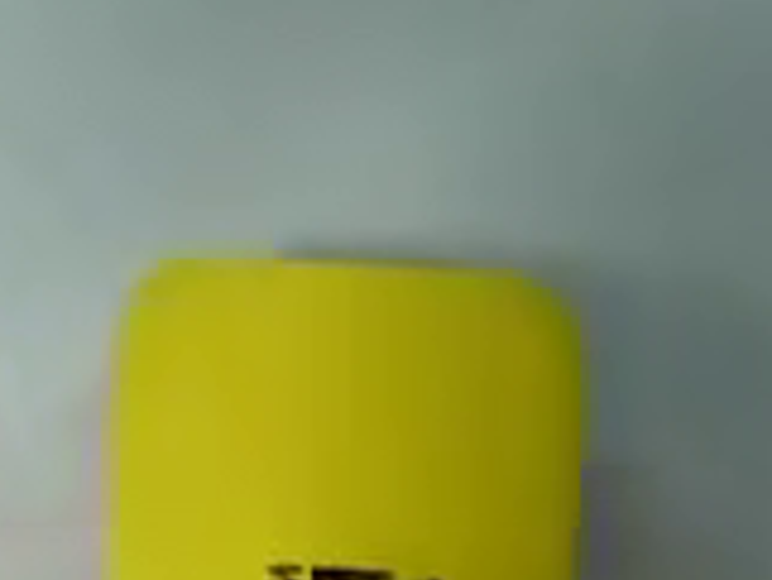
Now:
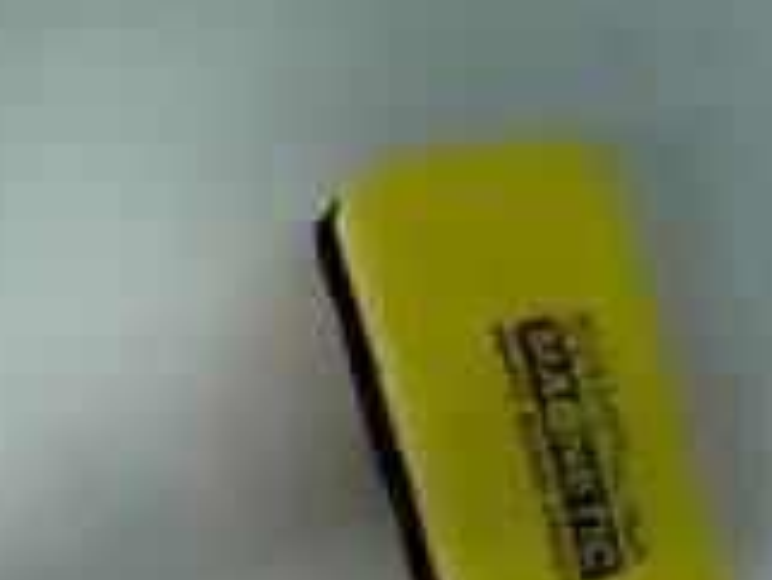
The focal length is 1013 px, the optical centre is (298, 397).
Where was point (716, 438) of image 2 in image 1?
out of view
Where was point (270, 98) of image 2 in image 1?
[163, 126]
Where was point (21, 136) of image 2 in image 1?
out of view
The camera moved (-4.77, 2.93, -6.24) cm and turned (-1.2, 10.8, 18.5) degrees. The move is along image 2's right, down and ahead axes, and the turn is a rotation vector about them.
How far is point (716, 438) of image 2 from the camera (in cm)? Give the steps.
In image 1: out of view, so can't triangulate
Estimated depth ≈ 19.9 cm
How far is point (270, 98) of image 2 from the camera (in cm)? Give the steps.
In image 1: (163, 126)
Lens distortion: too large to triangulate
Estimated depth ≈ 18.7 cm
